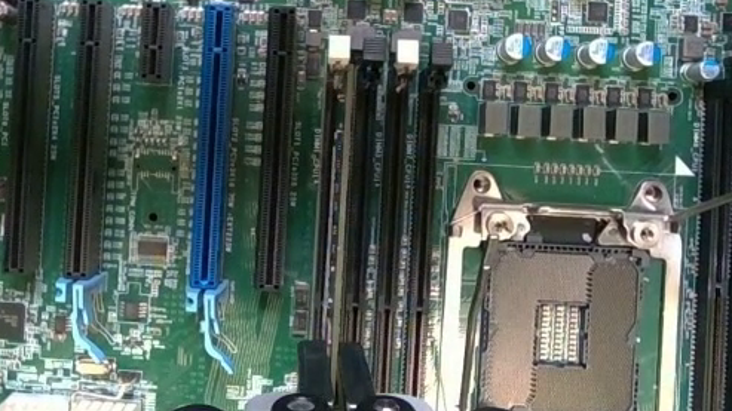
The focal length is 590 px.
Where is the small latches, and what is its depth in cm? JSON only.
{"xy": [340, 51], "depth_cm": 17.6}
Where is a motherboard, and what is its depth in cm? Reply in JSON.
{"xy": [153, 206], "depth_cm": 19.6}
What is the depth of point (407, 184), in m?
0.192
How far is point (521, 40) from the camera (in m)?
0.186
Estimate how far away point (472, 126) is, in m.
0.193
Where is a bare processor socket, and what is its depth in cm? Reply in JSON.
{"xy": [560, 334], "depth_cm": 19.0}
